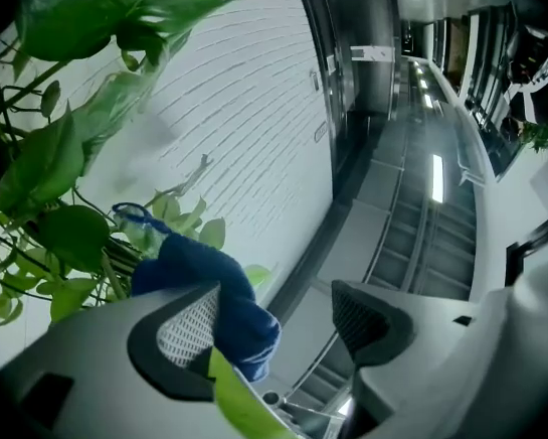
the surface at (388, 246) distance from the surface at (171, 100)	293.9cm.
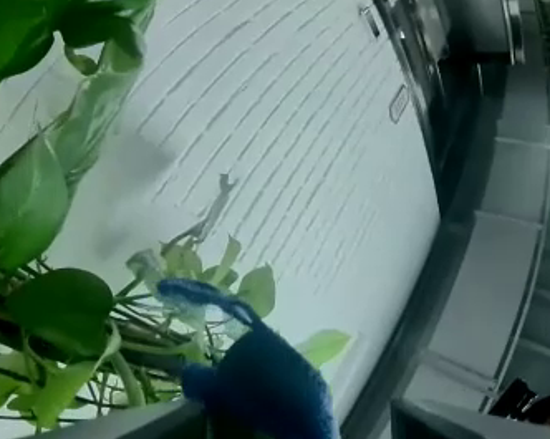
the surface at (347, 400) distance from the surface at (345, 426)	46.1cm.
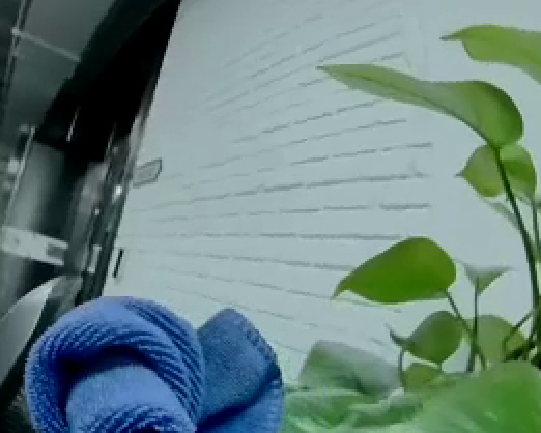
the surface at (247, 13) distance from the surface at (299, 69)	57.9cm.
